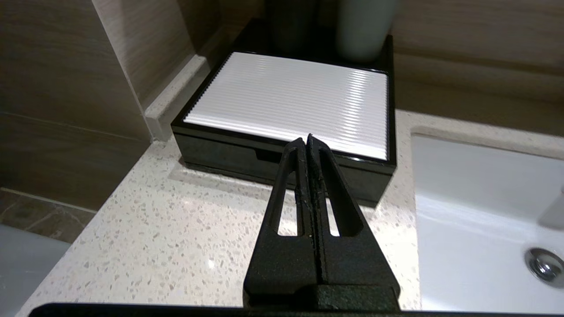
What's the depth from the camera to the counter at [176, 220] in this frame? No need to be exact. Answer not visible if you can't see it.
11 inches
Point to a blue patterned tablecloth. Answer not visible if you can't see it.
not visible
